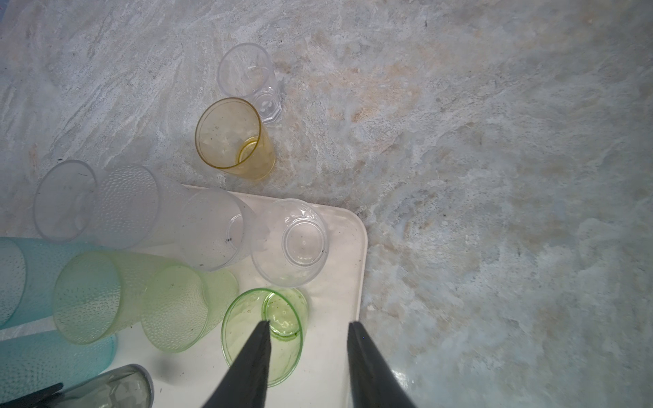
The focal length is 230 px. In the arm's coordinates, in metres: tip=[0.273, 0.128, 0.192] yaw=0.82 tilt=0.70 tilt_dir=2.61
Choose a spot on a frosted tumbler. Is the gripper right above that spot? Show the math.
Frosted tumbler: at (42, 360)
Where the gripper would land: (334, 283)
Offset right in the picture ~ -0.288 m
Offset up in the picture ~ -0.065 m
Picture right, in the arm's axes = (cos(yaw), sin(yaw)) = (cos(0.82), sin(0.82)) = (0.682, 0.731)
Picture up, in the arm's axes = (-sin(yaw), cos(yaw)) = (-0.731, 0.682)
Move = offset right * picture right + offset up * picture up = -0.288 * (0.682, 0.731) + (-0.065) * (-0.731, 0.682) = (-0.149, -0.255) m
Goal = tip + move = (0.273, 0.128) + (-0.149, -0.255) = (0.124, -0.127) m
Distance to move = sqrt((-0.149)**2 + (-0.255)**2) = 0.295 m
Lined up (within 0.02 m)? 0.295 >= 0.02, so no
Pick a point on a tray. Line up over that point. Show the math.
Tray: at (189, 373)
Where the gripper would land: (334, 283)
Offset right in the picture ~ -0.180 m
Offset up in the picture ~ -0.101 m
Picture right, in the arm's axes = (cos(yaw), sin(yaw)) = (cos(0.82), sin(0.82)) = (0.682, 0.731)
Picture up, in the arm's axes = (-sin(yaw), cos(yaw)) = (-0.731, 0.682)
Move = offset right * picture right + offset up * picture up = -0.180 * (0.682, 0.731) + (-0.101) * (-0.731, 0.682) = (-0.049, -0.200) m
Goal = tip + move = (0.273, 0.128) + (-0.049, -0.200) = (0.224, -0.072) m
Distance to move = sqrt((-0.049)**2 + (-0.200)**2) = 0.206 m
Lined up to begin with (within 0.02 m)? 0.206 >= 0.02, so no
